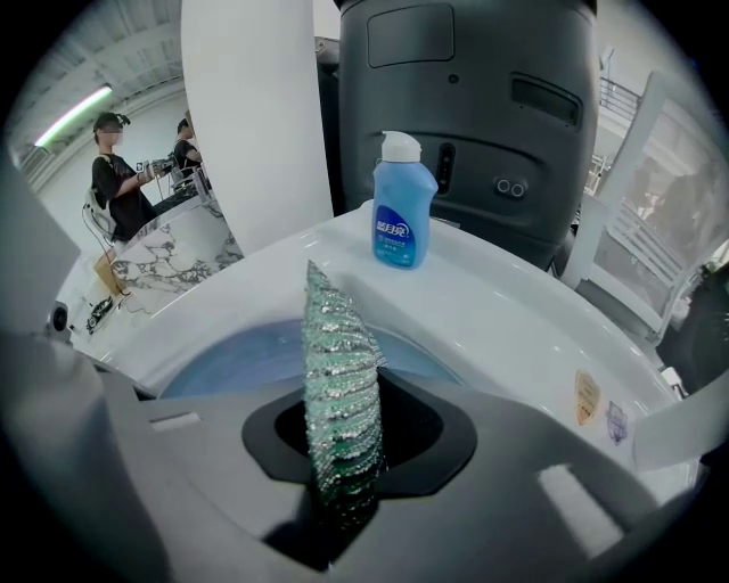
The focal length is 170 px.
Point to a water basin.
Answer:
(245, 354)

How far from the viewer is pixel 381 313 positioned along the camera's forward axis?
15.5cm

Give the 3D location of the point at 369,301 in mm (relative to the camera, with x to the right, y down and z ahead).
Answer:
(3, 15, 162)

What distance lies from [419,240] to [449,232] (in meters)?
0.052

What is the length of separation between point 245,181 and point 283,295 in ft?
0.856

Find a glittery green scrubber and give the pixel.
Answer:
(336, 386)

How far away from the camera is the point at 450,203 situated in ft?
0.933

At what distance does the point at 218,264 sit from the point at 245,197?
408 millimetres

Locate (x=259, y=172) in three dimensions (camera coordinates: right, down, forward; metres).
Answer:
(-0.197, -0.208, 0.252)

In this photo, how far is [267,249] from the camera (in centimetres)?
16.9

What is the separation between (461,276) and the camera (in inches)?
6.02

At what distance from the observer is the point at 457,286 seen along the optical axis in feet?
0.480

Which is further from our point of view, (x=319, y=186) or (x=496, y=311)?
(x=319, y=186)

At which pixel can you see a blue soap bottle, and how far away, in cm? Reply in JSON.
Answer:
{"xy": [403, 203], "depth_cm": 12.4}

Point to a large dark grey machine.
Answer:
(467, 92)

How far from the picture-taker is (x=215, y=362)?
10.5cm

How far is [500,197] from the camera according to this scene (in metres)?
0.230

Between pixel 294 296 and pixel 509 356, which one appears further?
pixel 294 296

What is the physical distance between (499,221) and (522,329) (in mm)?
238

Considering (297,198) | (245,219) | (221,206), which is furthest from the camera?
(297,198)

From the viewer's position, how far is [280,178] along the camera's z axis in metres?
0.285
